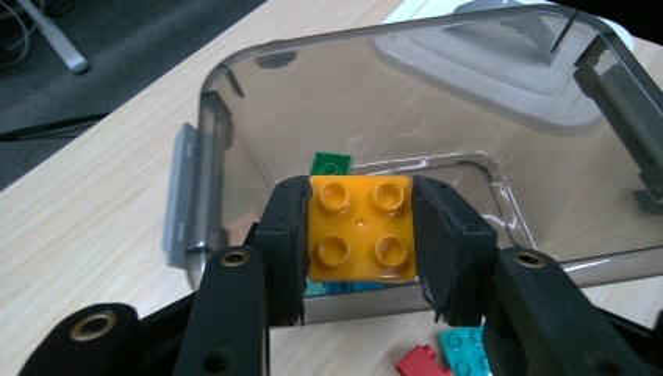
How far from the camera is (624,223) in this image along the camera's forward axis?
26.7 centimetres

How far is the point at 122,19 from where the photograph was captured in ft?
5.10

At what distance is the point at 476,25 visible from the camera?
0.21m

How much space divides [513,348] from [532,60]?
8.86 inches

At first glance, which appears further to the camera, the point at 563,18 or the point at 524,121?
the point at 524,121

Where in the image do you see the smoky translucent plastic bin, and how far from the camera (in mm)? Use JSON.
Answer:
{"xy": [236, 118], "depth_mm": 217}

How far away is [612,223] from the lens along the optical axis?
0.882 feet

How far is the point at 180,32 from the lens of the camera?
1478 mm

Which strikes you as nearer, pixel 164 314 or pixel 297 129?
pixel 164 314

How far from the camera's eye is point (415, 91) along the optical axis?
0.853 feet

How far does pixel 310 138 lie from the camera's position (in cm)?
28.4

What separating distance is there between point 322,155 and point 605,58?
0.643 feet

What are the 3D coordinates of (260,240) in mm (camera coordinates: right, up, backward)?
(-16, -12, -76)

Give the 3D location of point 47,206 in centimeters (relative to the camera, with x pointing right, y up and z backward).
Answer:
(-27.3, -1.7, -32.4)

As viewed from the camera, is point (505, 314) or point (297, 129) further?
point (297, 129)

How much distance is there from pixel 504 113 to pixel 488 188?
8.5 centimetres

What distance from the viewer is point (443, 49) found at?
0.22 meters
